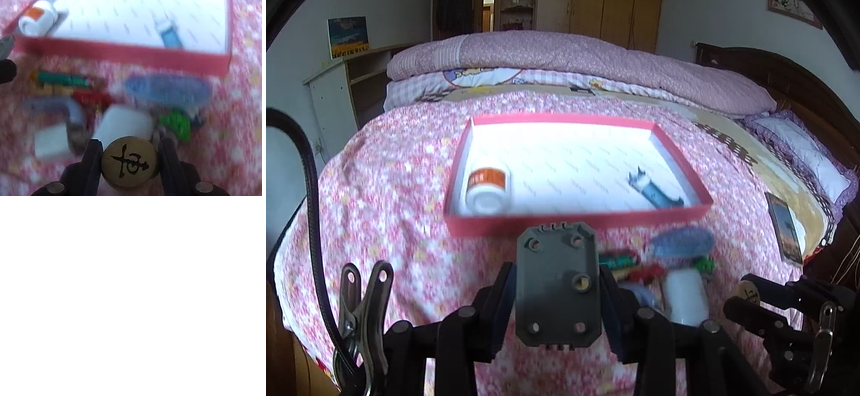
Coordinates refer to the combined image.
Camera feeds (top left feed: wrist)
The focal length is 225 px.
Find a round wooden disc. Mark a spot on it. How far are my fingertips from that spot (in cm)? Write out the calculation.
Where the fingertips would meet: pixel (133, 149), depth ≈ 12.9 cm
Round wooden disc: pixel (130, 163), depth ≈ 10.8 cm
Forward = object depth - fingertip depth = 10.8 - 12.9 = -2.1 cm
Right of the fingertips ≈ -0.2 cm
Down from the fingertips ≈ 0.1 cm
Total distance = √(forward² + right² + down²) = √((-2.1)² + (-0.2)² + 0.1²) = 2.1 cm
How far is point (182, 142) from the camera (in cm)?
17.4
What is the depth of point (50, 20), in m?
0.278
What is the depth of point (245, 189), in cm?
14.0
